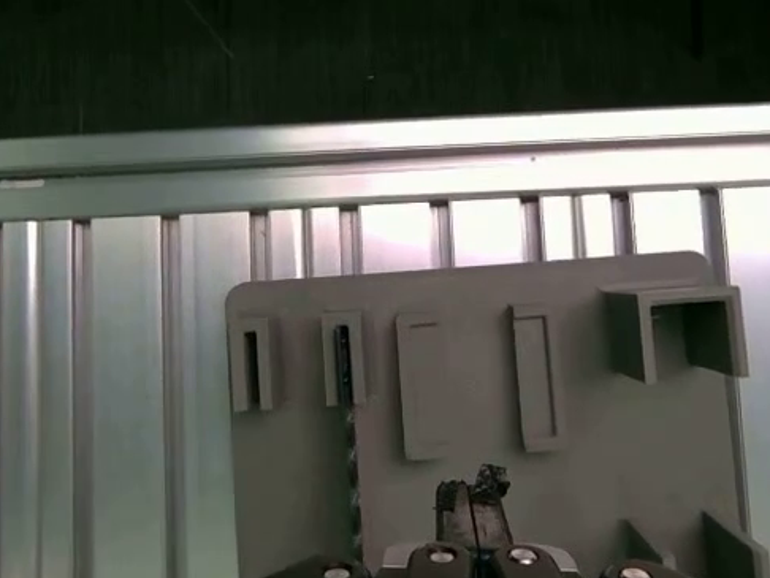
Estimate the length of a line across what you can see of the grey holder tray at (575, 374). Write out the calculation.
Physical size ≈ 21.0 cm
Edge pixels: (233, 451), (733, 423)
Apparent size = sqrt((733 - 233)^2 + (451 - 423)^2) = 501 px
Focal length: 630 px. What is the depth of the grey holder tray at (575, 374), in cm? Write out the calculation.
Depth = focal length * physical size / apparent size = 630 * 21.0 / 501 = 26.4 cm
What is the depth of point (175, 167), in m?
0.275
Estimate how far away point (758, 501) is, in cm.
26.5
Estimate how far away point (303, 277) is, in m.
0.266
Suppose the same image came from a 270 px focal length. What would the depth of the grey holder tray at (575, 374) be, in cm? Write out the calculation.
Depth = focal length * physical size / apparent size = 270 * 21.0 / 501 = 11.3 cm
